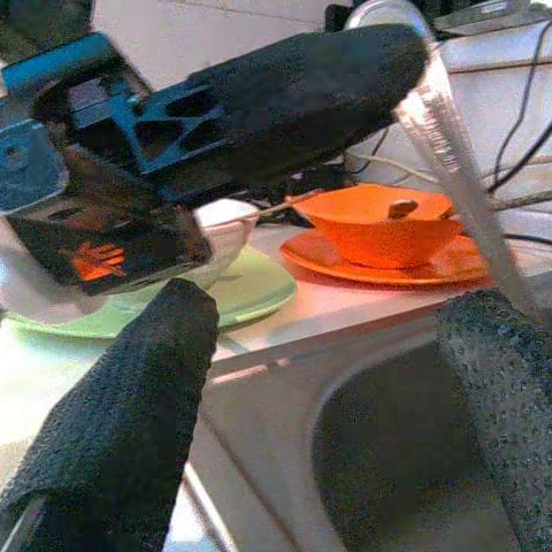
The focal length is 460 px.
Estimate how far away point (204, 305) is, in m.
0.100
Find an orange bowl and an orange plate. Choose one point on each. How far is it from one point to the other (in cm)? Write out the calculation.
Orange bowl: at (357, 242), depth ≈ 40.9 cm
Orange plate: at (457, 263), depth ≈ 41.3 cm
Offset in the image plane ≈ 9.2 cm
Depth offset = 41.3 − 40.9 = 0.4 cm
Total distance = √(offset in the image plane² + depth offset²) = √(9.2² + 0.4²) = 9.2 cm
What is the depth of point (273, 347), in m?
0.282
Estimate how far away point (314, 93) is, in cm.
11.4
